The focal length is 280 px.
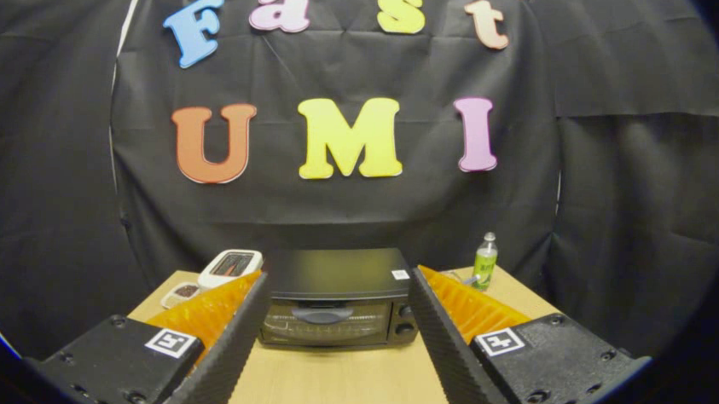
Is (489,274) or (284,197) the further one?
(284,197)

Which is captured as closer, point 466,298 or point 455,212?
point 466,298

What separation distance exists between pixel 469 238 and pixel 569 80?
87.3 cm

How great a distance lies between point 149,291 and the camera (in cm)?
85.4

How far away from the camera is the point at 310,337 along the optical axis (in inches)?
18.58

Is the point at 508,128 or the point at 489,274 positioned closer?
the point at 489,274

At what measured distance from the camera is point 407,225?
946mm

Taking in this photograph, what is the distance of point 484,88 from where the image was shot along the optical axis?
0.92m

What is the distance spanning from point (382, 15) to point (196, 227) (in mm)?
1129

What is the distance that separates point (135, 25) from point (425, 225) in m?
1.54

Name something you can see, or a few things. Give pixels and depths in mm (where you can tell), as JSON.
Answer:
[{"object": "toaster oven", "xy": [336, 299], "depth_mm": 445}, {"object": "wooden table", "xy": [333, 393]}]

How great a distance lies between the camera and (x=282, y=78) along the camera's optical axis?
831mm

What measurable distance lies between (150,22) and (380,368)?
5.008 feet

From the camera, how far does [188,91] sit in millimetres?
776

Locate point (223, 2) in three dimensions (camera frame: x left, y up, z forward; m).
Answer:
(0.525, 0.890, 0.722)

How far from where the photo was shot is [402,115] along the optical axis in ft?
3.00

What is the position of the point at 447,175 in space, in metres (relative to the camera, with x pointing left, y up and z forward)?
(-0.310, 0.103, 0.945)

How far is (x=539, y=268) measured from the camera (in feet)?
3.43
